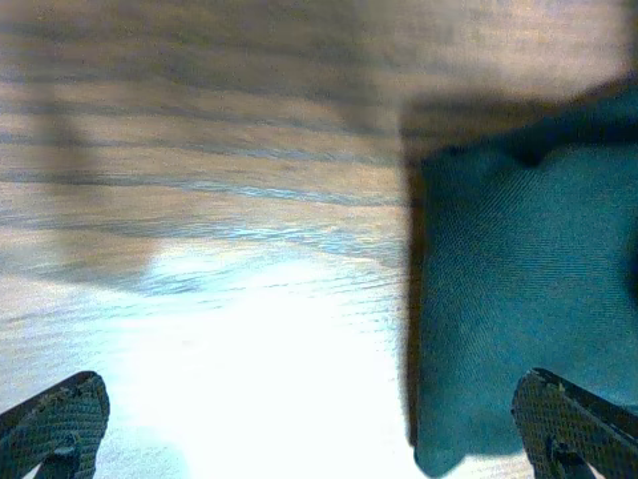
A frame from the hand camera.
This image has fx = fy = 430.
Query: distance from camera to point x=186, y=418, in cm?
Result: Approx. 15.8 cm
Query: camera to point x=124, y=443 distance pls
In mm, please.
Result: Approx. 154 mm
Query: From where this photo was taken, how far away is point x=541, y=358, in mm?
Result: Approx. 158 mm
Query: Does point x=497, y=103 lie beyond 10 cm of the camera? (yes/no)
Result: Yes
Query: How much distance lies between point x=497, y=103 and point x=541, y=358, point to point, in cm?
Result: Approx. 9.5 cm
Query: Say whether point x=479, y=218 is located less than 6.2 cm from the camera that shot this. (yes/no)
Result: No
